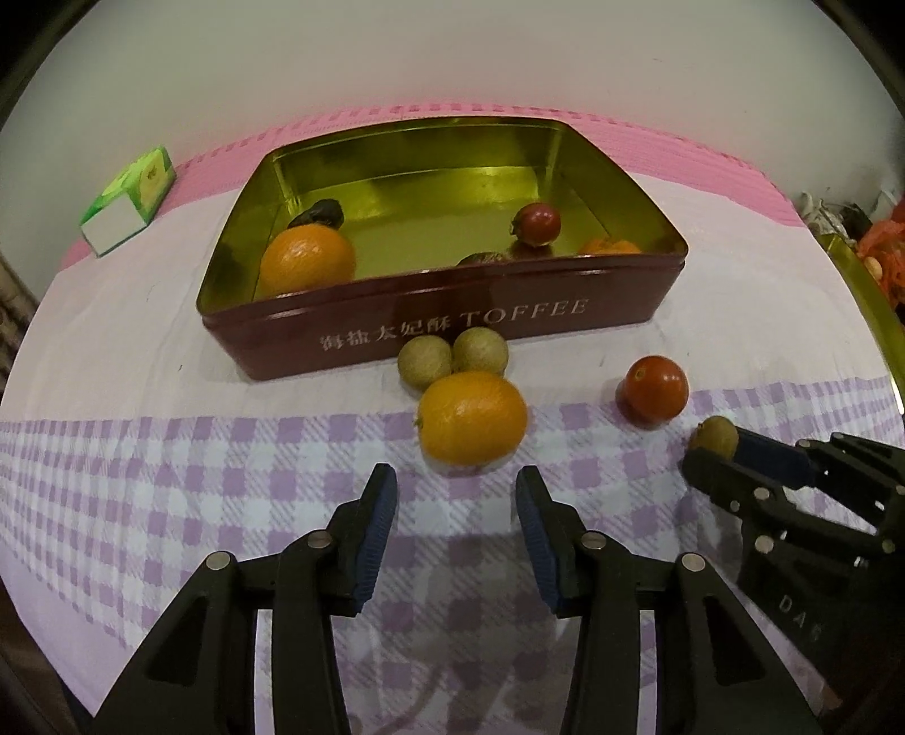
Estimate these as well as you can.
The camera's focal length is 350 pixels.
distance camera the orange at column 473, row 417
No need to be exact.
12 cm
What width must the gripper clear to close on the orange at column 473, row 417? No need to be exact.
4 cm
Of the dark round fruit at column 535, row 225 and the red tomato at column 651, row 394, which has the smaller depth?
The red tomato
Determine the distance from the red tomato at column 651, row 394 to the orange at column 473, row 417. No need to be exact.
8 cm
